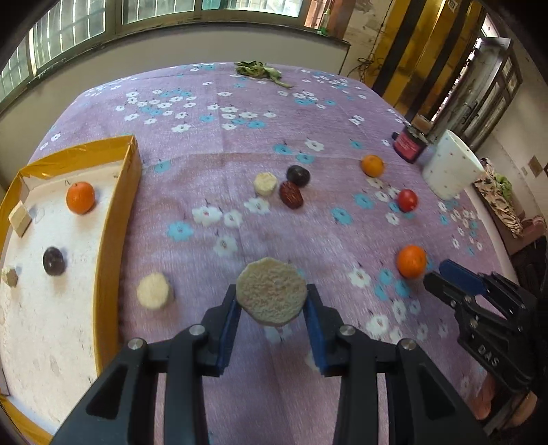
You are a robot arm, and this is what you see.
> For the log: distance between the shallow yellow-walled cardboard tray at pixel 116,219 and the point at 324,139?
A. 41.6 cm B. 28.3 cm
B.
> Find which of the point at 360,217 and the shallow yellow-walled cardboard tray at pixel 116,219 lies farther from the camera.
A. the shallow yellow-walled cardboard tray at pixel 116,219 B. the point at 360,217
B.
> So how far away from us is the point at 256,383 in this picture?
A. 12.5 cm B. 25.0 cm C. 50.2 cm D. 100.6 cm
A.
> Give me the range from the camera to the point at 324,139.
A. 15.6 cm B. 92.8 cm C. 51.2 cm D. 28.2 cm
D.
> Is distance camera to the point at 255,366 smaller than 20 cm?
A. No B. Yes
B.
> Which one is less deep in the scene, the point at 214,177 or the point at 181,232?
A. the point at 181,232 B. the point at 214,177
A.
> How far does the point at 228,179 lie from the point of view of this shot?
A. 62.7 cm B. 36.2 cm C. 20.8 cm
C.
